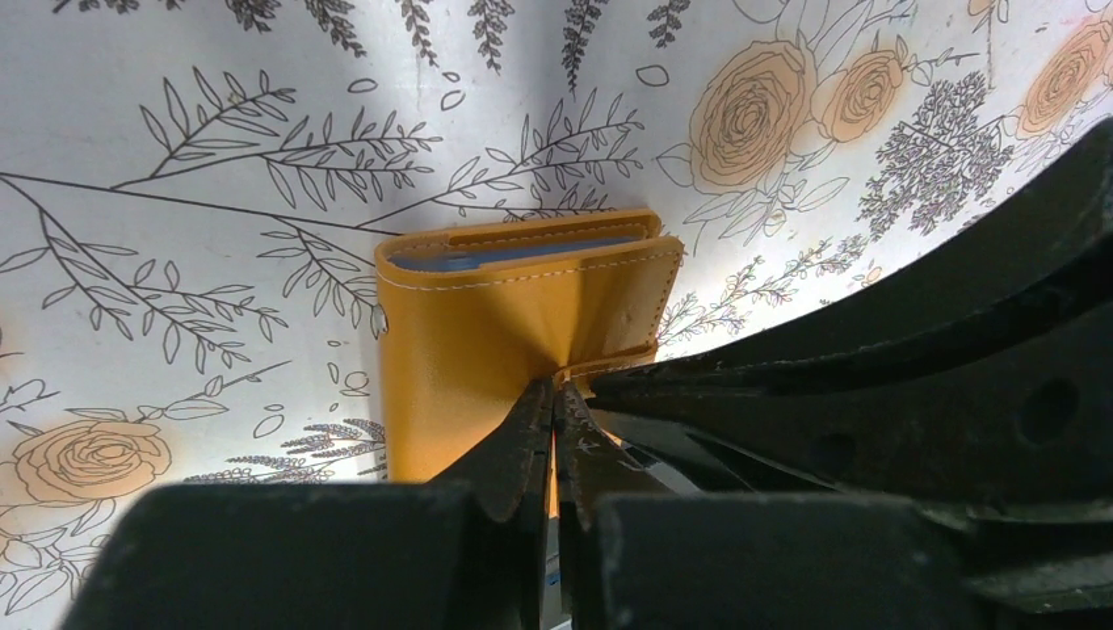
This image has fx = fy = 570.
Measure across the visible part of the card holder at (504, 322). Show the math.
Actual size ≈ 7.3 cm
Edge pixels: (381, 361), (655, 331)
Size in the image = sqrt((655 - 381)^2 + (361 - 331)^2) = 276 px
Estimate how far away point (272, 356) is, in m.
0.126
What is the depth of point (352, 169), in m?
0.109
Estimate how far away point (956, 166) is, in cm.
20.5
